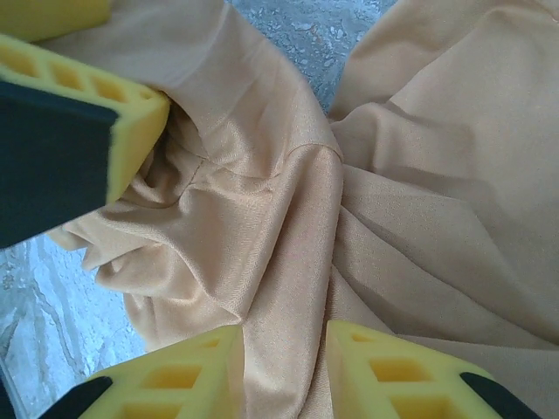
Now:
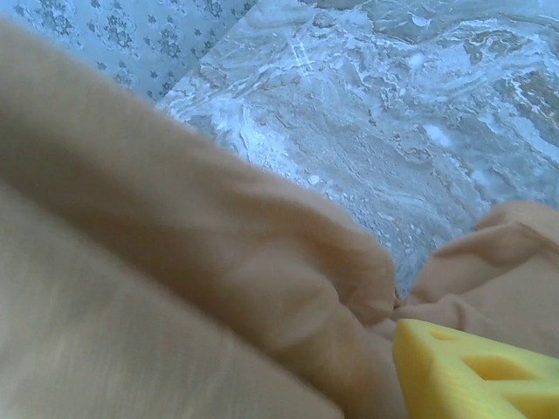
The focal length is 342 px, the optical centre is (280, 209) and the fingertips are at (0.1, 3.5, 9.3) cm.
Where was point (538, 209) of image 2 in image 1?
out of view
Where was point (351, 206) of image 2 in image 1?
[260, 24]
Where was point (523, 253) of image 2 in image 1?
[466, 19]
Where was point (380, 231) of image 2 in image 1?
[294, 48]
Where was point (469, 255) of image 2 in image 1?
[395, 42]
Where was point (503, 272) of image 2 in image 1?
[440, 53]
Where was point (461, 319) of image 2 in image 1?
[375, 132]
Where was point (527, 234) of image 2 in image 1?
out of view
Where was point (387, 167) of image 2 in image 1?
out of view
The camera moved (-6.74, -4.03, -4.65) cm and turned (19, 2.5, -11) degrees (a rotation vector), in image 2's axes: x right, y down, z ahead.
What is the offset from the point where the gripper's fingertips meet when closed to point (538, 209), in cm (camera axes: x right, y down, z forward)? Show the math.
Same point in image 1: out of view, so can't triangulate
Estimated depth ~ 20.0 cm
Right of the camera ~ 15.3 cm
Down from the camera ~ -0.1 cm
Offset = (right, down, depth) - fingertips = (15.3, -0.1, 20.0) - (0.1, 3.5, 9.3) = (15.2, -3.6, 10.7) cm
Between the fingers? no
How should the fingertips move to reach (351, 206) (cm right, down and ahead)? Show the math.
Same point in image 1: (260, 24)
Lens distortion: small
Corrected for the turn = (260, 24) rotated by (-19, -2.5, 11) degrees = (270, 150)
Shift in x = 270 - 351 = -81 px
Pixels from centre = 270 - 280 = -10 px
Depth = (focal length * move right - pixels from centre * move ahead) / shift = (342 * (-6.74) - (-10) * (-4.65)) / (-81) = (-2305.08 - 46.5) / (-81) = -2351.58 / (-81) = 29.0 cm
Right of the camera = (x - centre x) * depth / focal length = (351 - 280) * 29.0 / 342 = 6.0 cm
Down from the camera = (y - centre y) * depth / focal length = (206 - 209) * 29.0 / 342 = -0.3 cm
Offset = (right, down, depth) - fingertips = (6.0, -0.3, 29.0) - (0.1, 3.5, 9.3) = (5.9, -3.8, 19.7) cm
Between the fingers? no
